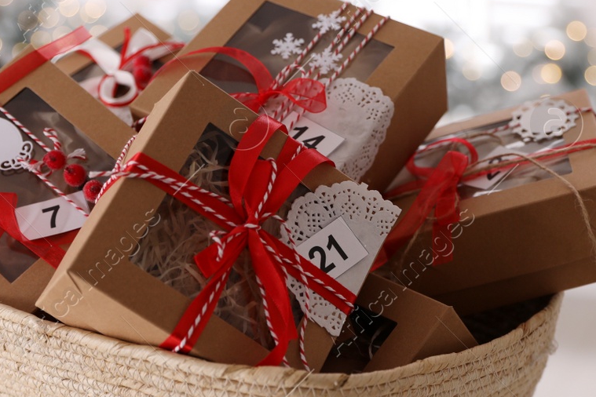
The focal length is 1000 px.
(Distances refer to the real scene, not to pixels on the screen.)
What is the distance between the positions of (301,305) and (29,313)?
0.21m

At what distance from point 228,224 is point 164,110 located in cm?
9

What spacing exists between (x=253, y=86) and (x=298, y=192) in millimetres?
179

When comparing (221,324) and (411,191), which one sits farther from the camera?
(411,191)

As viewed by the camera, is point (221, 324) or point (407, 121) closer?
point (221, 324)

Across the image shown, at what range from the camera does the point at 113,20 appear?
11.5 ft

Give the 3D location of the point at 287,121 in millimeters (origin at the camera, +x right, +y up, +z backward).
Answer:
(-8, 62, -829)

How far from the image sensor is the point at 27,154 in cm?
82

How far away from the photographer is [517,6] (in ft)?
9.87

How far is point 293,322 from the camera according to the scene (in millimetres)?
680

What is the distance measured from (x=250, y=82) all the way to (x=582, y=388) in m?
1.80

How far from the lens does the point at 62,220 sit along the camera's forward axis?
79 cm

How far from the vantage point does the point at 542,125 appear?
35.0 inches

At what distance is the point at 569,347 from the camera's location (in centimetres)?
263

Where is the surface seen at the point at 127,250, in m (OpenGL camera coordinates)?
(-0.11, -0.03, -0.65)

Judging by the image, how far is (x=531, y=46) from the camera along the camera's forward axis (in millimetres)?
2883

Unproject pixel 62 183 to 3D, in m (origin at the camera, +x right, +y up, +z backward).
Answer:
(-0.18, 0.01, -0.81)

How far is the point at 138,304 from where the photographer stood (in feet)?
2.11

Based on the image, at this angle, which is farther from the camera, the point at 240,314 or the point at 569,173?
the point at 569,173

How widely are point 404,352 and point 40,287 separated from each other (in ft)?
0.93

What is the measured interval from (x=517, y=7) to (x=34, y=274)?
8.09 ft
